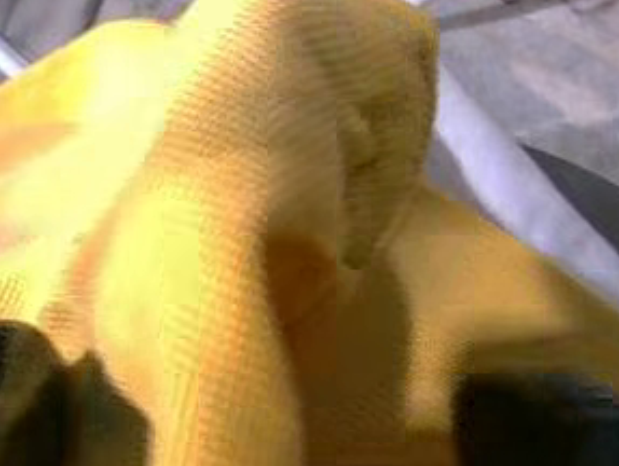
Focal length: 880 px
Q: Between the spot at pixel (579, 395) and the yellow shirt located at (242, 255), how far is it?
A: 1.4 inches
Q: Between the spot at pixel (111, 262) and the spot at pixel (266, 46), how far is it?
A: 1.1 inches
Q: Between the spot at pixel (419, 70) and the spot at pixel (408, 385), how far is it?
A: 1.4 inches
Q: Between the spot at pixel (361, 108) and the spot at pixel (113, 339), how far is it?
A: 1.4 inches
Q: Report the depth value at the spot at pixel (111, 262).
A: 3.6 inches
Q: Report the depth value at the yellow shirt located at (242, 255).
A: 3.1 inches
